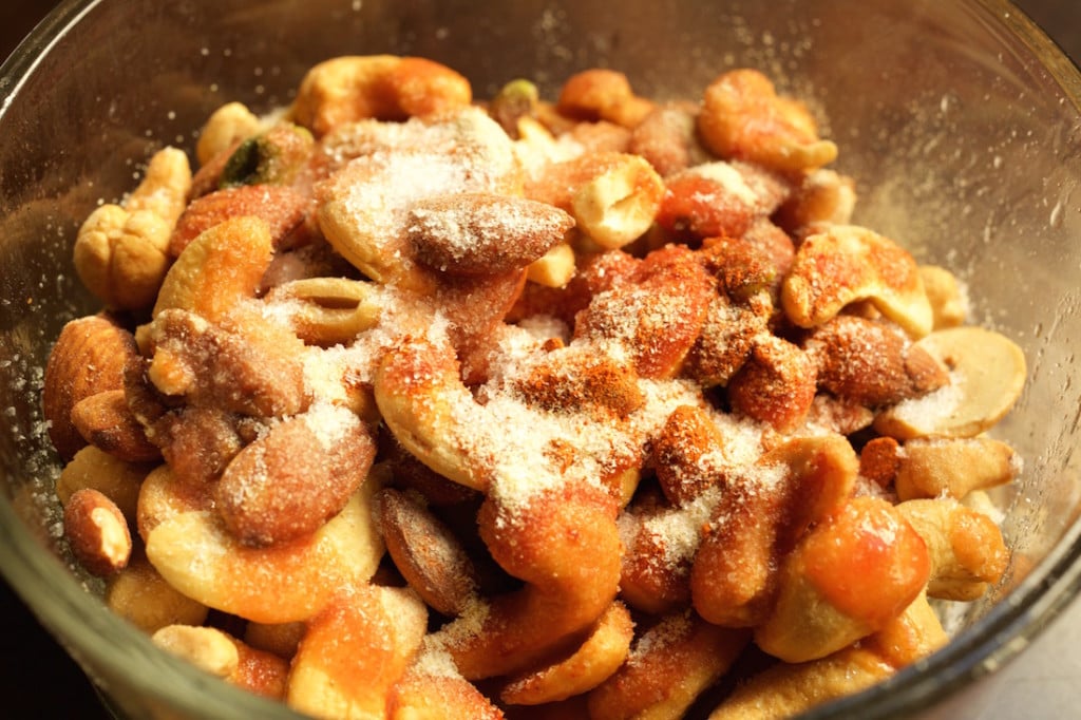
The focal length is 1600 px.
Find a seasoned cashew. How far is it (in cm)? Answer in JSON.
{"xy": [269, 567], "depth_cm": 18.6}
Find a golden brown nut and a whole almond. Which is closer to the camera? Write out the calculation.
Golden brown nut: pixel (375, 90), depth ≈ 24.8 cm
Whole almond: pixel (296, 476), depth ≈ 18.6 cm
Compare the depths: 18.6 < 24.8
Answer: whole almond
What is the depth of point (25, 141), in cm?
23.1
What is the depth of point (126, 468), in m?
0.199
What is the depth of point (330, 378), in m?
0.198
